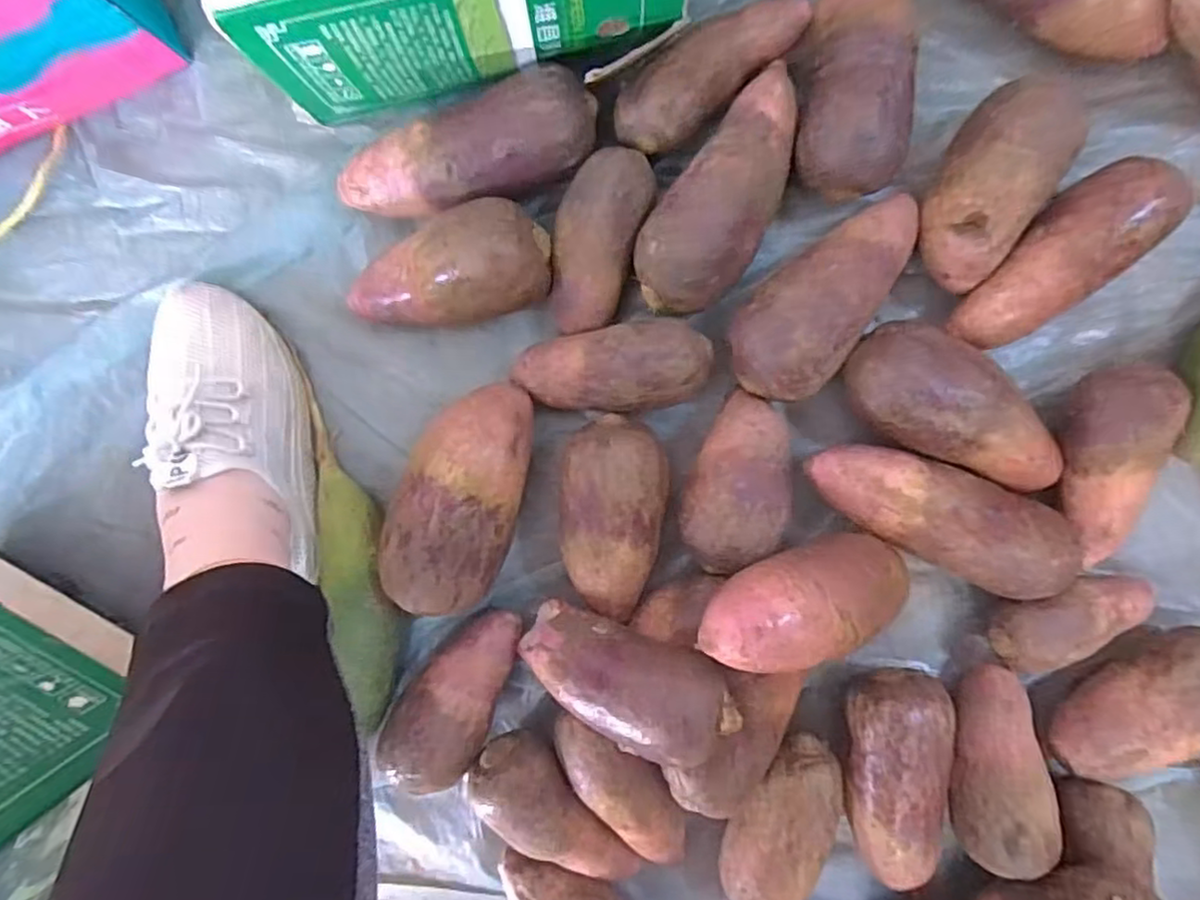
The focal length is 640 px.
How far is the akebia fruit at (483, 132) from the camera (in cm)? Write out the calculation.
Endpoints: (351, 207), (594, 96)
Physical size ≈ 18.2 cm
Size in pixels = sqrt((594 - 351)^2 + (207 - 96)^2) = 267 px
Distance from the camera = focal length * physical size / size in pixels = 640 * 18.2 / 267 = 43.6 cm
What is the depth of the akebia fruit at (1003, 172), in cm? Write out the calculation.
Endpoints: (1068, 81), (925, 268)
Physical size ≈ 15.8 cm
Size in pixels = sqrt((1068 - 925)^2 + (268 - 81)^2) = 235 px
Distance from the camera = focal length * physical size / size in pixels = 640 * 15.8 / 235 = 43.0 cm
